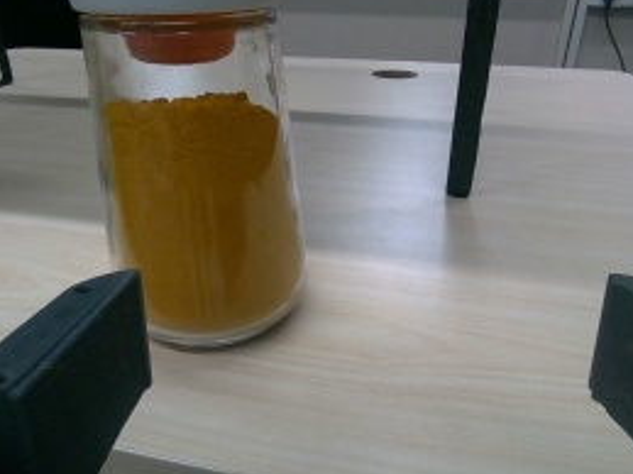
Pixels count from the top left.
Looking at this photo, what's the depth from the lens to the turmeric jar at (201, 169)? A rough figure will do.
0.13 m

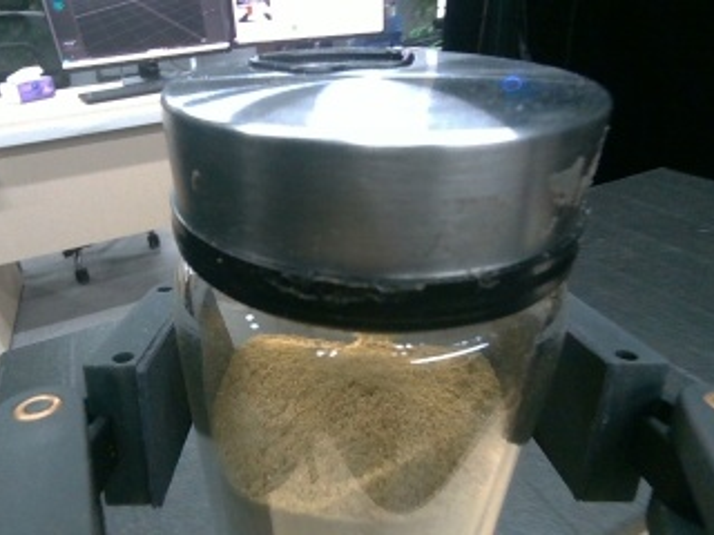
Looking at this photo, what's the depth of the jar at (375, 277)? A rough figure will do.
0.06 m

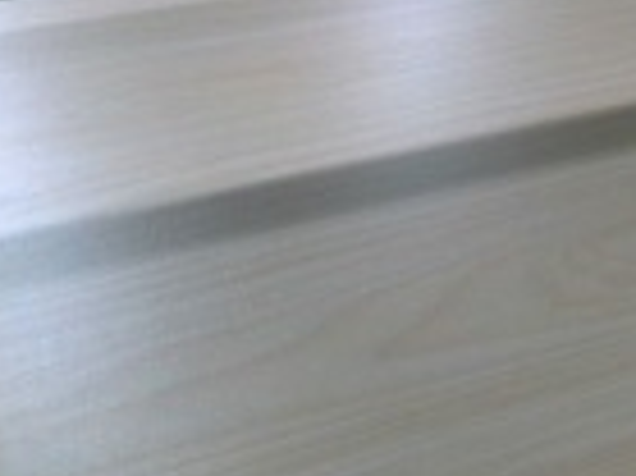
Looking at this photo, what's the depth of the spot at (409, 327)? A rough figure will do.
0.28 m

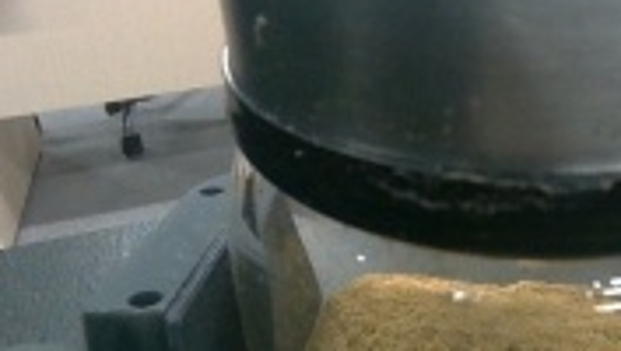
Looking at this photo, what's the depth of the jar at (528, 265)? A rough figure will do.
0.06 m

